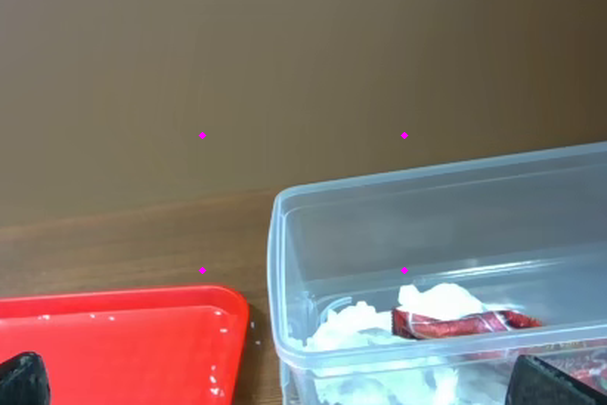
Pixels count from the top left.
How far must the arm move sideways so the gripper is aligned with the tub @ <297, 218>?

right: 1.4 cm

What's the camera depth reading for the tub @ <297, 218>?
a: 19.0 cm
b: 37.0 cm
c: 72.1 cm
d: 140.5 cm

b

